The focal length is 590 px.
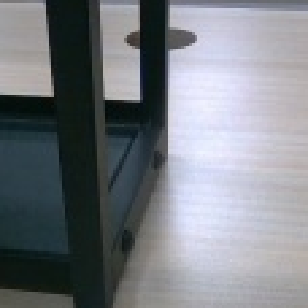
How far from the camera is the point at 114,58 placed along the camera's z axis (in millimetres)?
279

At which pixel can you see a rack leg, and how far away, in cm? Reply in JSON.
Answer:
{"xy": [79, 96], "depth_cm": 9.8}

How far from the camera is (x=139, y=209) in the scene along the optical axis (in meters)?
0.15

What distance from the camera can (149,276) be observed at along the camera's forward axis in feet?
0.47

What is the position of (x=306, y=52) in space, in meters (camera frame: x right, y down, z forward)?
(0.074, -0.049, 0.283)

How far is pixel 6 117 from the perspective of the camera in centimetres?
19.7

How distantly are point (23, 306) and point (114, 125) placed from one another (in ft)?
0.23

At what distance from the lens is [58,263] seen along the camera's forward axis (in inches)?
5.16

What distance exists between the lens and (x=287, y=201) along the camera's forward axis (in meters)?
0.17

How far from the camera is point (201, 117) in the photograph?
0.22 meters

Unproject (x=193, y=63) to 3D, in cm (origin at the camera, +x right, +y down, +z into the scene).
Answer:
(1.8, -4.1, 27.2)

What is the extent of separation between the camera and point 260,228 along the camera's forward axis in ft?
0.53
